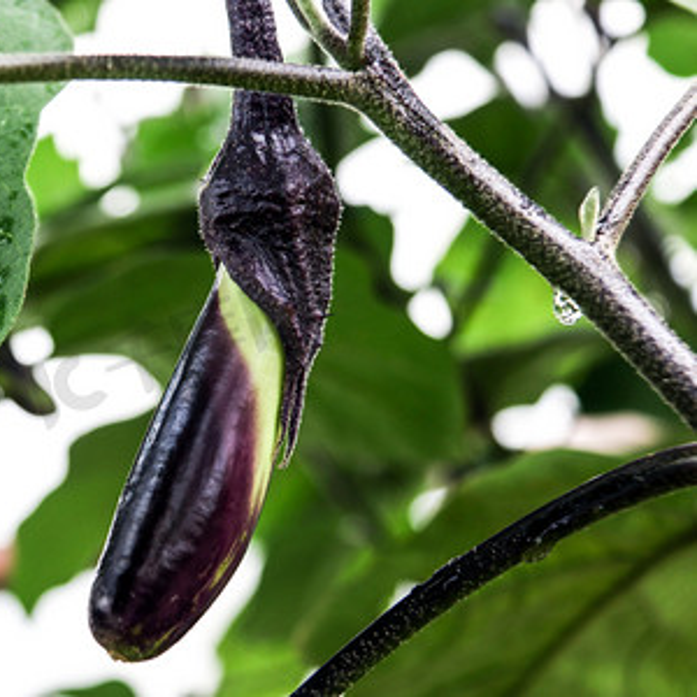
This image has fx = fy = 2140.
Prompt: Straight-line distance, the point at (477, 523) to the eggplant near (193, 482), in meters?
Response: about 0.314 m

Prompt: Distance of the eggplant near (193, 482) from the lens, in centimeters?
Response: about 52.6 cm

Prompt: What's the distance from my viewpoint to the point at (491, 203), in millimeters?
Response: about 525 mm

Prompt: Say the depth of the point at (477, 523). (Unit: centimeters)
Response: about 81.8 cm

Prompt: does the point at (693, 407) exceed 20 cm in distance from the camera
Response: yes

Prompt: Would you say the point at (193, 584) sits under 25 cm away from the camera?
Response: no

